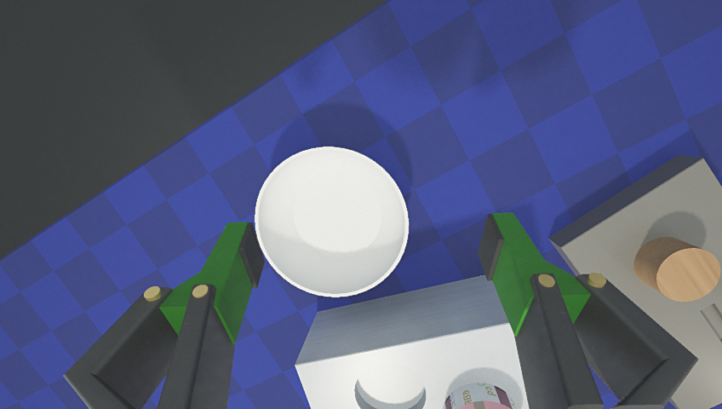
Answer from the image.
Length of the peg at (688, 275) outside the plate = 19 mm
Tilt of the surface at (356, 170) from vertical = 51 deg
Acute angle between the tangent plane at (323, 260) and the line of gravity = 52 deg
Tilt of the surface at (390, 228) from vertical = 45 deg
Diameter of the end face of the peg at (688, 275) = 31 mm
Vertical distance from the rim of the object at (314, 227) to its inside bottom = 24 mm
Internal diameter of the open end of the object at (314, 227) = 89 mm
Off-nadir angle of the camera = 14 deg
